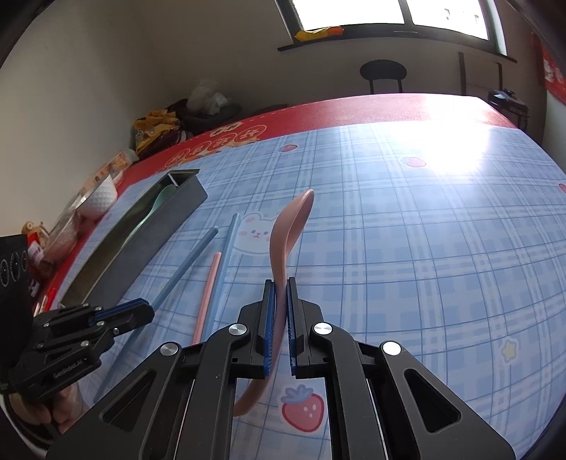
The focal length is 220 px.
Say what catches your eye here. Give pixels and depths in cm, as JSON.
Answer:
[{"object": "pink spoon", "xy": [288, 226], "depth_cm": 12.6}]

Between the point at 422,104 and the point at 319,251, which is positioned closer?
the point at 319,251

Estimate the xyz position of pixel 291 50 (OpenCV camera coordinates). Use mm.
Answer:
(67, -978, 851)

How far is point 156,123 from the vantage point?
0.882 meters

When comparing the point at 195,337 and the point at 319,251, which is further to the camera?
the point at 319,251

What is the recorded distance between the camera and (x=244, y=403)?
0.308 feet

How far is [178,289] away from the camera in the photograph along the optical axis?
0.608 ft

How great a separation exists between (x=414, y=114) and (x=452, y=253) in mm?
305

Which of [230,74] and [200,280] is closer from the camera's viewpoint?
[200,280]

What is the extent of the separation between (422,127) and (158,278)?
41.0 cm

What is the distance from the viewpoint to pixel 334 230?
17.5 centimetres

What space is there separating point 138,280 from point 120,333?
0.104 metres

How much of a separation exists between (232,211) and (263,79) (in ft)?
3.743

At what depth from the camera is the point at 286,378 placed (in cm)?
10.9

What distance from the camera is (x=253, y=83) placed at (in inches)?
40.41

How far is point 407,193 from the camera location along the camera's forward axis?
0.579 ft

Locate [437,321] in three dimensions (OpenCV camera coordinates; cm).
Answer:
(9.6, 5.2, 9.9)

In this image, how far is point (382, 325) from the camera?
0.370 ft
